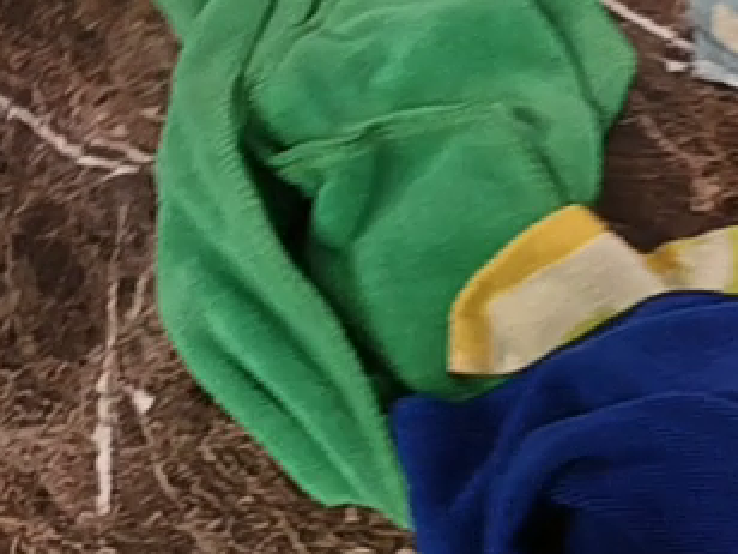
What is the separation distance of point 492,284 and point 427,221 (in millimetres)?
29

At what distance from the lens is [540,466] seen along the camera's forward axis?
20.1 centimetres

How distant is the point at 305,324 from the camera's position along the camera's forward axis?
251 millimetres

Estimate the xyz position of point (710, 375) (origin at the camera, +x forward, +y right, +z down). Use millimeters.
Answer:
(202, 89, 26)

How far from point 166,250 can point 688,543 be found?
0.189m

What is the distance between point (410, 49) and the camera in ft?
0.967

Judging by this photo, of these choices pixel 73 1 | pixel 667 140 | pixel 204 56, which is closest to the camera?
pixel 204 56

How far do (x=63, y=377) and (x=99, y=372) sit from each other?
0.55 inches

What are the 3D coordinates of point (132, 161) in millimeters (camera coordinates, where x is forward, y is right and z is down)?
(317, -94, -45)

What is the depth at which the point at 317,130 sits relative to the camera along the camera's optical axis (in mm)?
274

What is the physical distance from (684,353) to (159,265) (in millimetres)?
172

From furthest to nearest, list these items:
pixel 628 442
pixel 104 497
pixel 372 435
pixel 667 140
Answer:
pixel 667 140, pixel 104 497, pixel 372 435, pixel 628 442

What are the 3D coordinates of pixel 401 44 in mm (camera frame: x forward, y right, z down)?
(296, 11, -86)

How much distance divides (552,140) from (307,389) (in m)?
0.117

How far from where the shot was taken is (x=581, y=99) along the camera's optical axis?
0.932 ft

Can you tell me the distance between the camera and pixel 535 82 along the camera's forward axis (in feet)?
0.982

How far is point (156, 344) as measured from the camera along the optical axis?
285 millimetres

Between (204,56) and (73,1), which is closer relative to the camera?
(204,56)

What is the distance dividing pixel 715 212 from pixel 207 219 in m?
0.191

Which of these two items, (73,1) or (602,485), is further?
(73,1)

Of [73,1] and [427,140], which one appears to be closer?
[427,140]

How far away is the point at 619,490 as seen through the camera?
19.4 centimetres

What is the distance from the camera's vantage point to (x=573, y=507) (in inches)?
7.86
